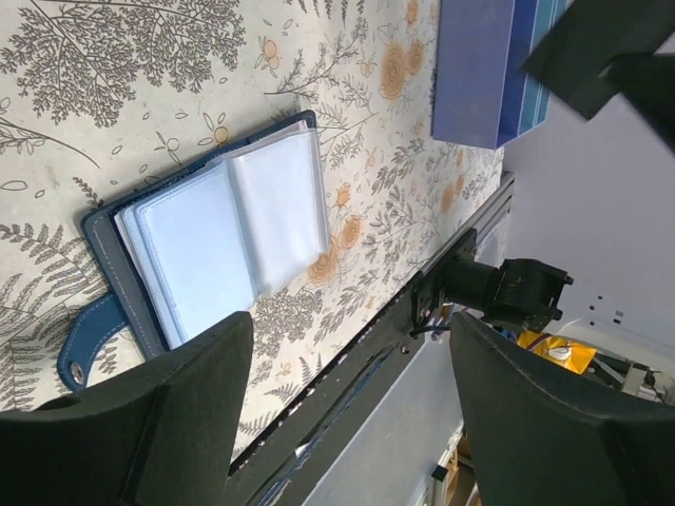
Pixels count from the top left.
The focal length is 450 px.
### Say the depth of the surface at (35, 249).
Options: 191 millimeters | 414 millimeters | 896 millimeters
191 millimeters

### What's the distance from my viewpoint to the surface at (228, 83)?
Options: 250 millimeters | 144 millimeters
250 millimeters

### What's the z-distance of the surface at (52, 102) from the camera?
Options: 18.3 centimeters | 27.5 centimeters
18.3 centimeters

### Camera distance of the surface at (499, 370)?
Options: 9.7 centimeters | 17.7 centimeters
9.7 centimeters

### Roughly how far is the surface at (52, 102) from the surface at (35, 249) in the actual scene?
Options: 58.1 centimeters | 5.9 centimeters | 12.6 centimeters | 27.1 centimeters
5.9 centimeters

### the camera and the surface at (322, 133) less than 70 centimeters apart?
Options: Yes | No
Yes

